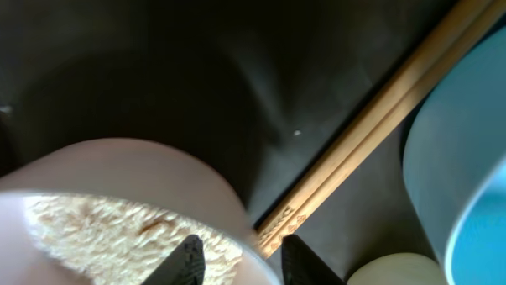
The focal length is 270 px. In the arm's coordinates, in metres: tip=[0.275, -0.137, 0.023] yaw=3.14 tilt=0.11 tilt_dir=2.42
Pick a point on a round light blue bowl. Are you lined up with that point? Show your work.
Round light blue bowl: at (454, 163)
Where the gripper would land: (232, 198)
Gap right in the picture: about 0.063 m
Gap up in the picture: about 0.035 m
Picture right, in the arm's axes = (cos(yaw), sin(yaw)) = (cos(3.14), sin(3.14)) = (-1.000, 0.002)
Picture up, in the arm's axes = (-sin(yaw), cos(yaw)) = (-0.002, -1.000)
Move = gap right * picture right + gap up * picture up = 0.063 * (-1.000, 0.002) + 0.035 * (-0.002, -1.000) = (-0.063, -0.035) m
Goal = tip + move = (0.275, -0.137) + (-0.063, -0.035) = (0.212, -0.172) m
Distance to move = sqrt((-0.063)^2 + (-0.035)^2) = 0.072 m
Lined up (within 0.02 m)? 0.072 >= 0.02, so no
